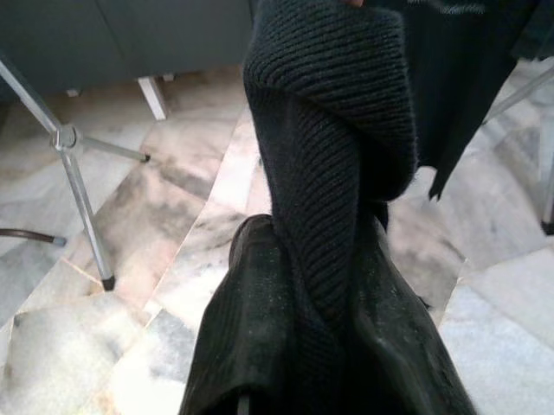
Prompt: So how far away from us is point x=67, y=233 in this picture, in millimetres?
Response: 970 millimetres

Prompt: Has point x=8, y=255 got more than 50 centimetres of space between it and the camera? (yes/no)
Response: Yes

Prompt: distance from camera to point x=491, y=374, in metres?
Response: 0.664 metres

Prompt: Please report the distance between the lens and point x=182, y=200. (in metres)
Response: 1.002 metres

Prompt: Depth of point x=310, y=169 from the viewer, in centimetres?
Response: 6.0 centimetres

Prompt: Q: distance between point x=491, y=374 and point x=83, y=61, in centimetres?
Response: 122.8 centimetres

